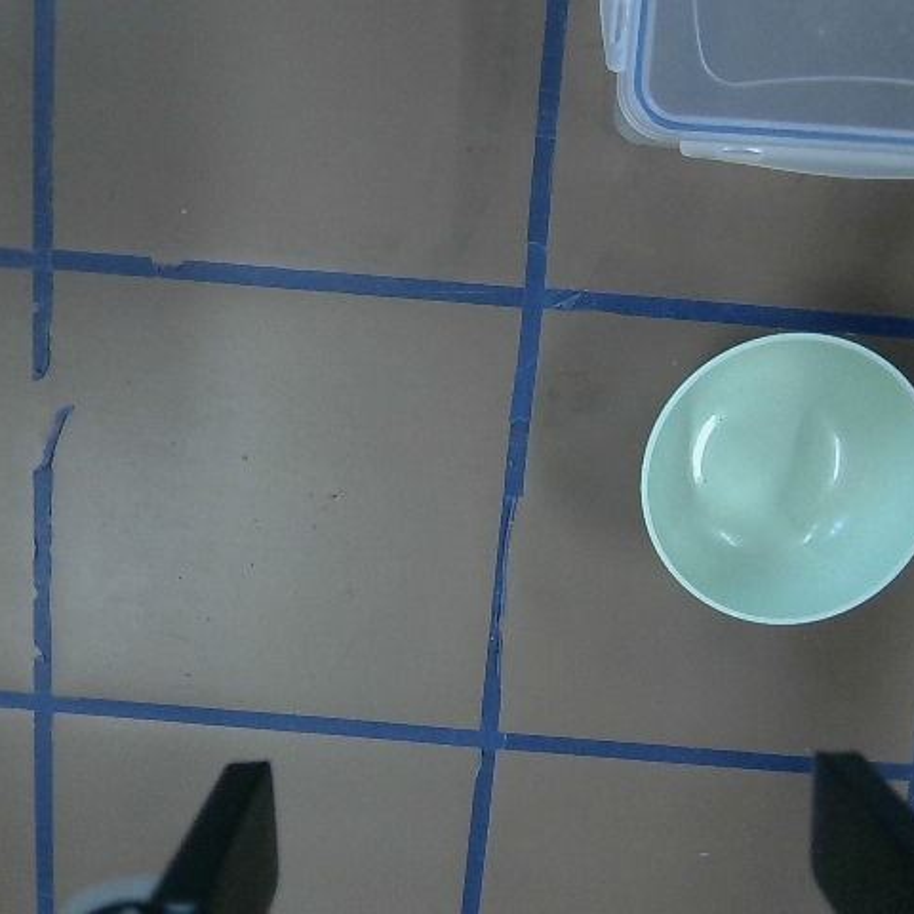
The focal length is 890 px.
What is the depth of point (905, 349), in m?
0.447
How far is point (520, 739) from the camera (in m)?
0.488
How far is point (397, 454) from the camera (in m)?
0.460
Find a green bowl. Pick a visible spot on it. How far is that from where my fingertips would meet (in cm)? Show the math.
Where the fingertips would meet: at (537, 775), depth ≈ 16.0 cm
Green bowl: at (793, 467), depth ≈ 45.0 cm
Forward = object depth − fingertip depth = 45.0 − 16.0 = 29.0 cm
Right of the fingertips ≈ 15.1 cm
Down from the fingertips ≈ -5.2 cm
Total distance = √(forward² + right² + down²) = √(29.0² + 15.1² + (-5.2)²) = 33.1 cm
